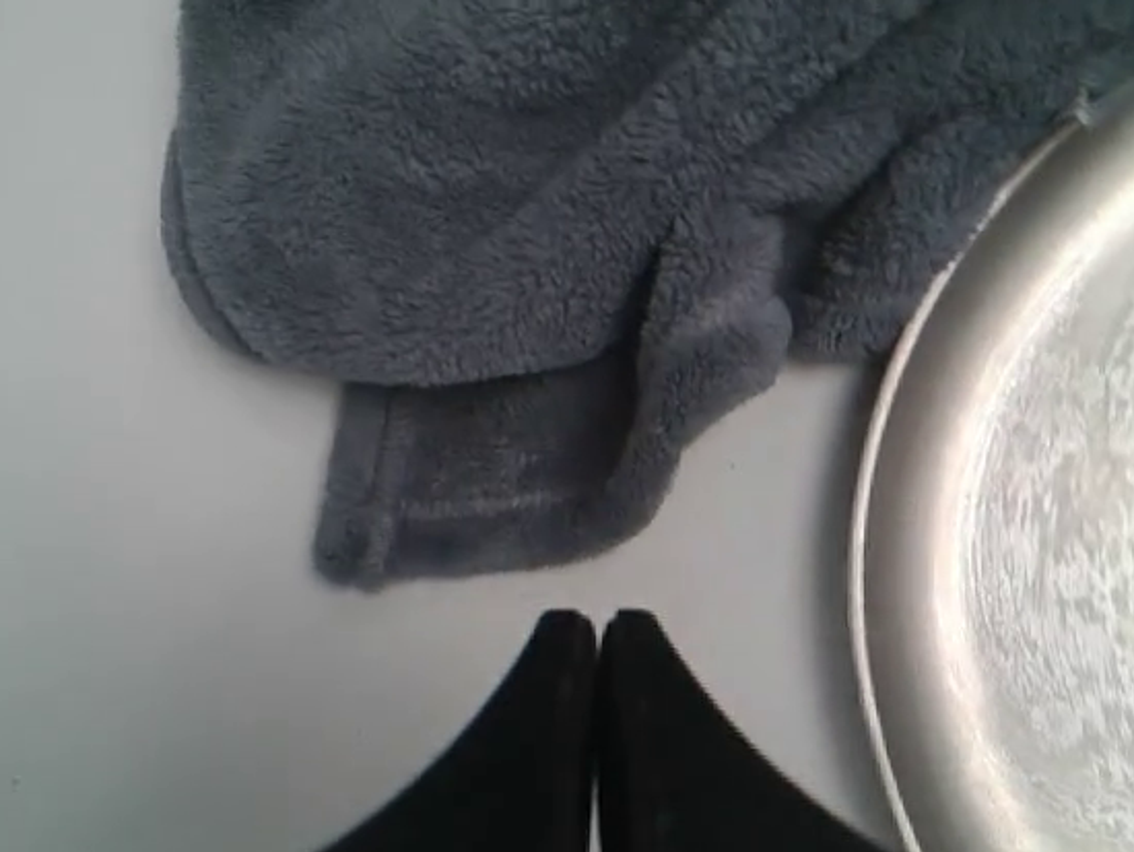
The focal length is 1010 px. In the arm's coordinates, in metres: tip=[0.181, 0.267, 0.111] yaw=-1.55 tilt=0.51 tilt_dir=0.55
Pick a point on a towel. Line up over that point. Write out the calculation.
Towel: pixel (555, 227)
Where the gripper would land: (720, 641)
Error right in the image ≈ -0.027 m
Error up in the image ≈ 0.086 m
Image right, in the arm's axes = (cos(yaw), sin(yaw)) = (cos(-1.55), sin(-1.55)) = (0.021, -1.000)
Image up, in the arm's axes = (-sin(yaw), cos(yaw)) = (1.000, 0.021)
Move = error right × image right + error up × image up = -0.027 × (0.021, -1.000) + 0.086 × (1.000, 0.021) = (0.085, 0.029) m
New position = tip + move = (0.181, 0.267) + (0.085, 0.029) = (0.266, 0.296) m
Distance to move = √(0.085² + 0.029²) = 0.090 m
Lined up to begin with (within 0.02 m)? 0.090 ≥ 0.02, so no
